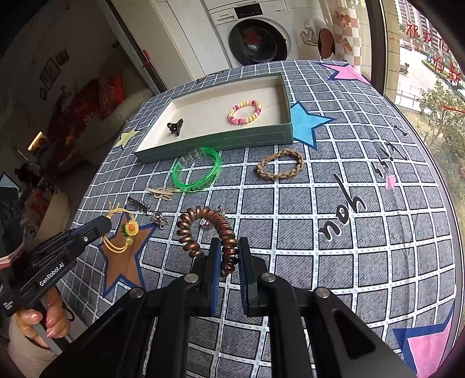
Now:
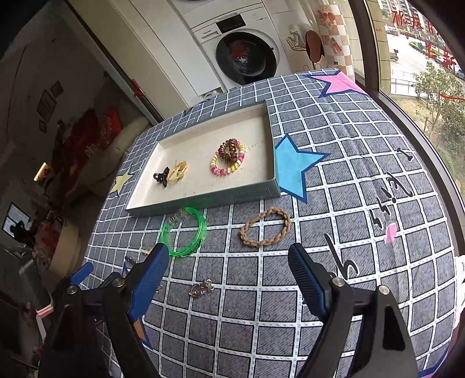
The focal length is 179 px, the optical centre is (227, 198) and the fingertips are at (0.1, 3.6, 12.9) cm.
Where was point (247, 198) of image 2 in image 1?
[262, 142]
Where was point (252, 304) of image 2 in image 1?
[268, 232]
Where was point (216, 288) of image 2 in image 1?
[230, 218]
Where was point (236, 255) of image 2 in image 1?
[251, 187]
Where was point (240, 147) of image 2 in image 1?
[256, 104]
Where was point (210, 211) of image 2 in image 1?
[225, 152]
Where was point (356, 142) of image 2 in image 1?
[359, 114]
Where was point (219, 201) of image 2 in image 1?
[236, 142]
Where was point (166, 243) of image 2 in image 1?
[176, 181]
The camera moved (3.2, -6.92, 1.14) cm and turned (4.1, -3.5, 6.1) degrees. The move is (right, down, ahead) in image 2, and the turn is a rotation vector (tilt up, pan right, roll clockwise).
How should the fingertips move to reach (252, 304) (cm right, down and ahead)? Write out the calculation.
Match in image 1: (268, 232)
Lens distortion: too large to triangulate
Depth by eye: about 16.4 cm
Right of the camera: about 2.6 cm
Down from the camera: about 11.2 cm
From the fingertips = (right, down, depth) - fingertips = (2.6, 11.2, 16.4) - (0.1, 3.6, 12.9) = (2.5, 7.6, 3.5) cm
Is that point where the fingertips would close? no
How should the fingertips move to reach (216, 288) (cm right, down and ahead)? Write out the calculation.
Match in image 1: (230, 218)
Lens distortion: too large to triangulate
Depth by eye: about 19.1 cm
Right of the camera: about -1.3 cm
Down from the camera: about 10.6 cm
From the fingertips = (right, down, depth) - fingertips = (-1.3, 10.6, 19.1) - (0.1, 3.6, 12.9) = (-1.4, 7.0, 6.2) cm
Is that point where the fingertips would close? no
